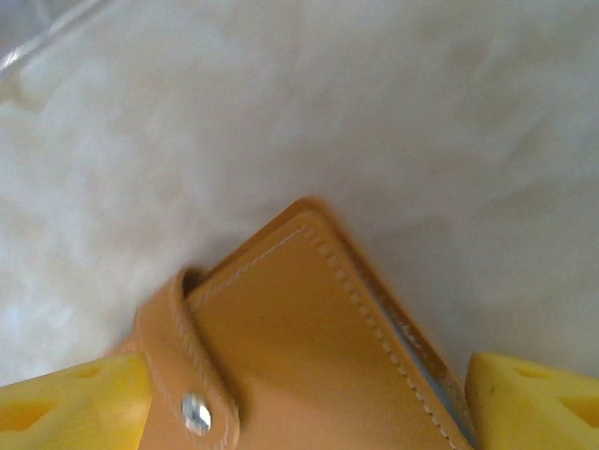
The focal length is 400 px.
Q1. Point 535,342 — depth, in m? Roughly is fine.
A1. Estimated at 0.09 metres.

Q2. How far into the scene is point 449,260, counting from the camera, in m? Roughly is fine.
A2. Depth: 0.10 metres.

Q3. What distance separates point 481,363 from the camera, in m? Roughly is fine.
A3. 0.09 metres, roughly.

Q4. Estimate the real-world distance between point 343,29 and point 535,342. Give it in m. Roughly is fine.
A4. Around 0.09 metres.

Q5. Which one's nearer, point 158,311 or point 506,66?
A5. I'd say point 506,66.

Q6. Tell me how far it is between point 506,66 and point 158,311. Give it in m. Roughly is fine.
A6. ~0.10 metres

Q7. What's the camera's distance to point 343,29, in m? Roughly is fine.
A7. The camera is 0.09 metres from point 343,29.

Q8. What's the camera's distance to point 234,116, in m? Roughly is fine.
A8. The depth is 0.11 metres.

